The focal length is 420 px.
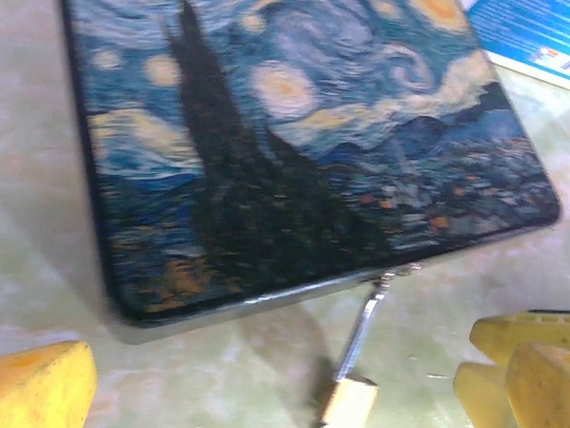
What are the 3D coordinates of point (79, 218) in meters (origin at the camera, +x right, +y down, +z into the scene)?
(-0.108, 0.002, 0.219)

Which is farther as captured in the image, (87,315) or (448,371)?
(448,371)

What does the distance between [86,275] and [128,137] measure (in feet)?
0.302

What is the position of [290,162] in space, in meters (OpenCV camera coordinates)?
(0.002, -0.022, 0.177)

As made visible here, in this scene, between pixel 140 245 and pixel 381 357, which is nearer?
pixel 140 245

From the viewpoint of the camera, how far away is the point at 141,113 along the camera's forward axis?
0.159m

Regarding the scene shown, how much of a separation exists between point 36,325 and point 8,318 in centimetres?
1.2

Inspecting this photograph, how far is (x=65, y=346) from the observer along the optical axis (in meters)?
0.087

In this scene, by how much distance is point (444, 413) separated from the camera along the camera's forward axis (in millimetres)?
254

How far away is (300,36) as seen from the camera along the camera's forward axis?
0.677 ft

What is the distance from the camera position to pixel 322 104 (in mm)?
195

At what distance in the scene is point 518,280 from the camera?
0.319 meters

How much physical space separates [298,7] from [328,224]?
120 mm

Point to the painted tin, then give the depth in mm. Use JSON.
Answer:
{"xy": [275, 114], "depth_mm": 183}

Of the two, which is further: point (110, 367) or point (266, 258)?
point (110, 367)

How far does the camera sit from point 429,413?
251 millimetres

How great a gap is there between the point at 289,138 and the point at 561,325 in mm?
180

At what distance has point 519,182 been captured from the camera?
228 mm
